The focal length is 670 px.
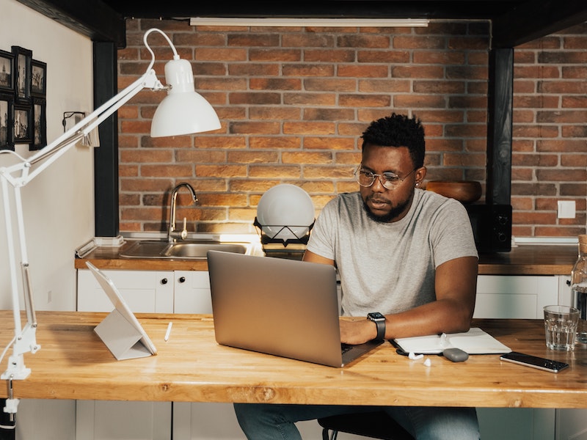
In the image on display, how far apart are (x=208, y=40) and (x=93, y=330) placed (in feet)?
6.91

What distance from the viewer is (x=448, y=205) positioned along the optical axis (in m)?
2.27

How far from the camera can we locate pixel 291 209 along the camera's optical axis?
10.8ft

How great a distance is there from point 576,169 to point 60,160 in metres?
2.67

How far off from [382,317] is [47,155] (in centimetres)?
99

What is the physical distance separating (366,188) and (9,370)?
1228 mm

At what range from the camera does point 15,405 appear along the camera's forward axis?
1545 mm

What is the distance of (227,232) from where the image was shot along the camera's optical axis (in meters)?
3.73

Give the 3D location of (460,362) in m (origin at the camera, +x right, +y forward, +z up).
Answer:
(0.43, 1.71, -0.37)

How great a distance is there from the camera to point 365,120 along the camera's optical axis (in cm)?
367

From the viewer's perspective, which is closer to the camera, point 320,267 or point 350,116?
point 320,267

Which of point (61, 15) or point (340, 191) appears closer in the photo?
point (61, 15)

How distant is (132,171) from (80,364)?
84.1 inches

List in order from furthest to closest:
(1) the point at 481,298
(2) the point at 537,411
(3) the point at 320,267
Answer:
1. (1) the point at 481,298
2. (2) the point at 537,411
3. (3) the point at 320,267

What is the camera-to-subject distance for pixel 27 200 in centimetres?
258

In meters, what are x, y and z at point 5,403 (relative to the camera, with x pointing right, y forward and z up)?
(-0.71, 1.66, -0.45)

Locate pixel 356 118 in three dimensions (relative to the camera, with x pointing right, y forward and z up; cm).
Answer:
(34, 367, 56)

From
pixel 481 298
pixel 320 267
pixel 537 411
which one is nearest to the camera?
pixel 320 267

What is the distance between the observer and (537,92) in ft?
11.9

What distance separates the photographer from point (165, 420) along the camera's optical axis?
2741 mm

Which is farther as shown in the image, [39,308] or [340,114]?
[340,114]

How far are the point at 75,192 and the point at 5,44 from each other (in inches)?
37.5

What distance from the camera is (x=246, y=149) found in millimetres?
3702
